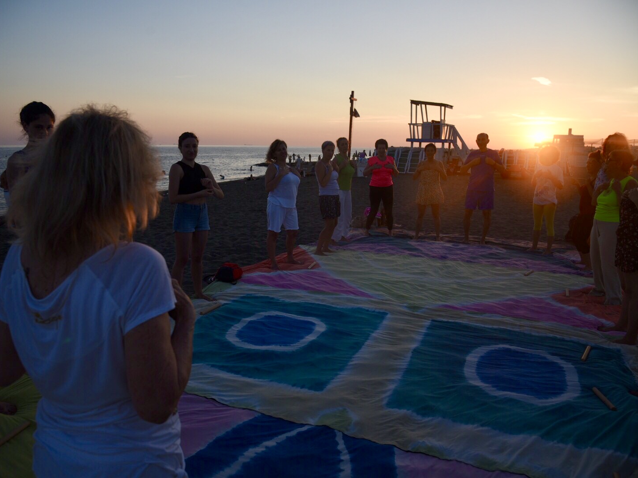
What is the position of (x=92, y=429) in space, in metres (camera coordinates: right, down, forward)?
(-0.60, 0.51, 1.16)

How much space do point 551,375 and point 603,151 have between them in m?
2.98

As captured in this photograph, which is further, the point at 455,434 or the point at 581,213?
the point at 581,213

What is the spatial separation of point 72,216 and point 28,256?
9.7 inches

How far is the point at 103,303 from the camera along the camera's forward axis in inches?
42.9

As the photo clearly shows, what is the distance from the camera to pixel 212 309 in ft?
15.7

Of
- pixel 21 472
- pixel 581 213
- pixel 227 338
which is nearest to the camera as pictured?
pixel 21 472

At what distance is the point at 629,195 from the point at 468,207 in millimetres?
4664

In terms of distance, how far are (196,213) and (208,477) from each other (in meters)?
2.98

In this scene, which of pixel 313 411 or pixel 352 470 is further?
pixel 313 411

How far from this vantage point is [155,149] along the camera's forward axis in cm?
124

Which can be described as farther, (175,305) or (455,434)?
(455,434)

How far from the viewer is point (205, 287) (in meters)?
5.70

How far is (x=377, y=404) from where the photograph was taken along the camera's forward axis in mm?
3135

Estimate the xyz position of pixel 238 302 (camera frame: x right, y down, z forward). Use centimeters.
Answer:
(-93, 73, 508)

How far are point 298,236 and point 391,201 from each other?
2.11 metres

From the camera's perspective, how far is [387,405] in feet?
10.2

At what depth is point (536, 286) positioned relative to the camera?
597 cm

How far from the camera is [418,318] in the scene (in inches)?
187

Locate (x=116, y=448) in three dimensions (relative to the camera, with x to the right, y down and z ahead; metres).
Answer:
(-0.53, 0.55, 1.15)

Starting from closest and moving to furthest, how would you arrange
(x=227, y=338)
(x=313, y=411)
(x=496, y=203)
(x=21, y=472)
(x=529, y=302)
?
(x=21, y=472) < (x=313, y=411) < (x=227, y=338) < (x=529, y=302) < (x=496, y=203)

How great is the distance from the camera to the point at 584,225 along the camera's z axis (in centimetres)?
632

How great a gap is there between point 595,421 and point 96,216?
3.20m
